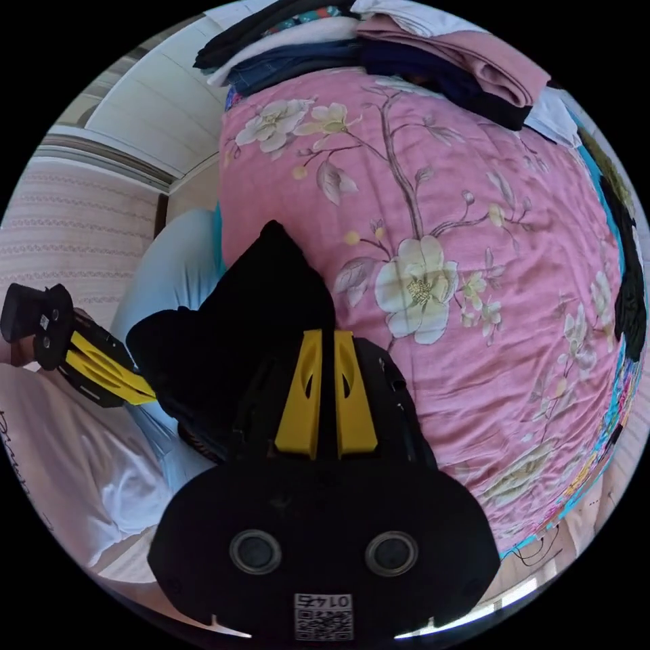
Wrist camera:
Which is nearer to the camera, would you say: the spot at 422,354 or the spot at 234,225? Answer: The spot at 422,354.
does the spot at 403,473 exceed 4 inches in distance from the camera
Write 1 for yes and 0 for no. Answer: 0
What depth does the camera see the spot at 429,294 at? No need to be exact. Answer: Roughly 7 inches.
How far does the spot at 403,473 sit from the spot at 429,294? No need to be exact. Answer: Roughly 7 inches.
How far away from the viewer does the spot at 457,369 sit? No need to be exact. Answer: Roughly 7 inches.
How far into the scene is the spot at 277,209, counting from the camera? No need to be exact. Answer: Roughly 8 inches.
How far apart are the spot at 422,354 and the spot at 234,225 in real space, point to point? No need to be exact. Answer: Roughly 12 inches.
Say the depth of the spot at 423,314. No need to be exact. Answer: Roughly 7 inches.
